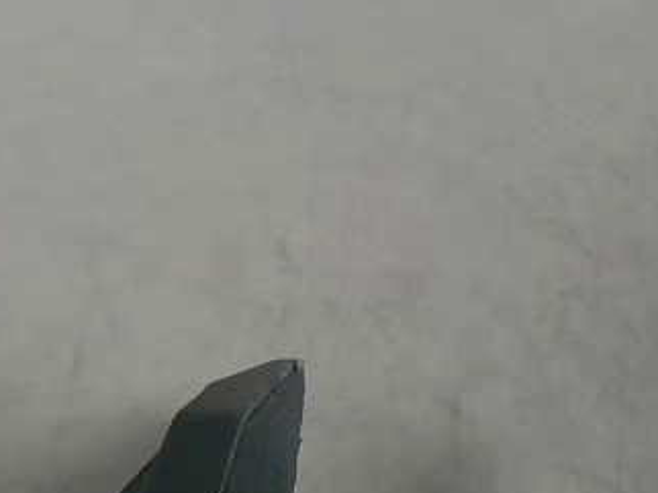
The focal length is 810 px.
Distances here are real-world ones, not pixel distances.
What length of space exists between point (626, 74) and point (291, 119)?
13.5 centimetres

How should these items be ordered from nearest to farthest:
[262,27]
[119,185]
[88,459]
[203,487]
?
[203,487], [88,459], [119,185], [262,27]

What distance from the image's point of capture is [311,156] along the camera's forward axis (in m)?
0.186

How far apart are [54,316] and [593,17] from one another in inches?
9.33

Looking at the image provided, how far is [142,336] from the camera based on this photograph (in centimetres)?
13.7

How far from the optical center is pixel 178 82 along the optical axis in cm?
19.2

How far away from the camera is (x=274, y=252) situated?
160 millimetres

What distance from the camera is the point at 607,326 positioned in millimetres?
173

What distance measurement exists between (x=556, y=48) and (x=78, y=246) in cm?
18.1

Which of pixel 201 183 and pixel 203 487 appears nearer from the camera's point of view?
pixel 203 487

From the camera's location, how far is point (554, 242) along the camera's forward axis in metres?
0.190

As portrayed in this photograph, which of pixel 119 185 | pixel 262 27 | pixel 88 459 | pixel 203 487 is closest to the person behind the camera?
pixel 203 487

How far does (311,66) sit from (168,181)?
6.4 cm

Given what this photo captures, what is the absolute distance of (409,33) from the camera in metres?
0.241

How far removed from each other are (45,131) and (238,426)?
0.349 feet

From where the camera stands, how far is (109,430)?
0.122 metres

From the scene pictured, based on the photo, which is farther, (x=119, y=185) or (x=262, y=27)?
(x=262, y=27)

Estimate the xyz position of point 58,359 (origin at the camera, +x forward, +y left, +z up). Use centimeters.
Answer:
(12.9, 4.2, -1.8)

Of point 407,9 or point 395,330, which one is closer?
point 395,330

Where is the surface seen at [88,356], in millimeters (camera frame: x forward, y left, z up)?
(131, 38, -18)

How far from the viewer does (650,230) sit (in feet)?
0.675

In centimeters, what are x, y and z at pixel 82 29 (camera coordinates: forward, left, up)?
(19.6, 5.7, 5.0)

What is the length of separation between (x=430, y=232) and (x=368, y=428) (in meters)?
0.057
